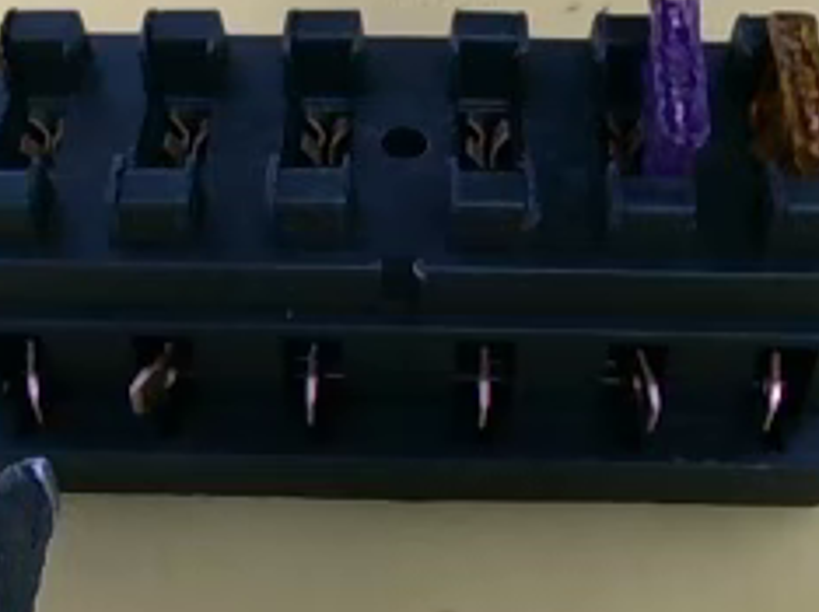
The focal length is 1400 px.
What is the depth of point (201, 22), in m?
0.153
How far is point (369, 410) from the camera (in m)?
0.152
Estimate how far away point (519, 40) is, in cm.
14.9
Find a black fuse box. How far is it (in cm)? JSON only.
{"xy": [313, 260], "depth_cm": 14.0}
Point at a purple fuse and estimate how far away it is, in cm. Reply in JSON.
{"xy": [673, 50], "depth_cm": 14.1}
